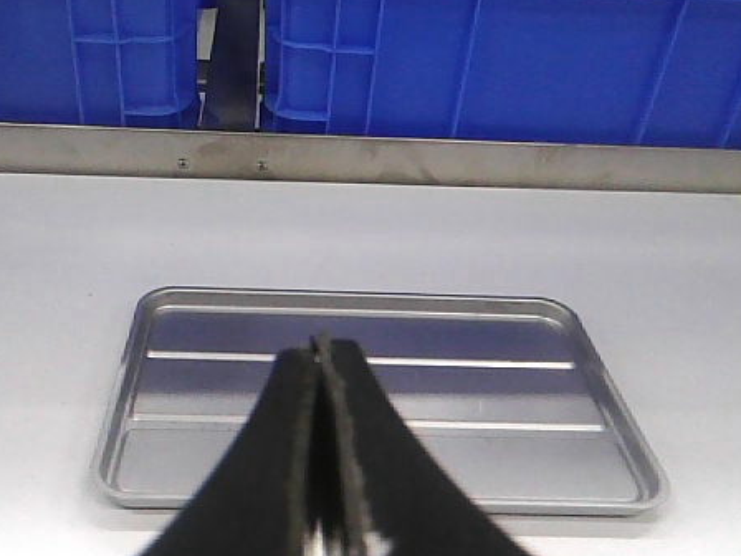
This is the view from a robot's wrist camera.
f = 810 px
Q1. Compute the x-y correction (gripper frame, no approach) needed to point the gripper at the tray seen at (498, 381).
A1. The gripper should go 9.1 centimetres to the right and 16.1 centimetres down.

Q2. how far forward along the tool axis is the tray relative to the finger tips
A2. 24.6 centimetres ahead.

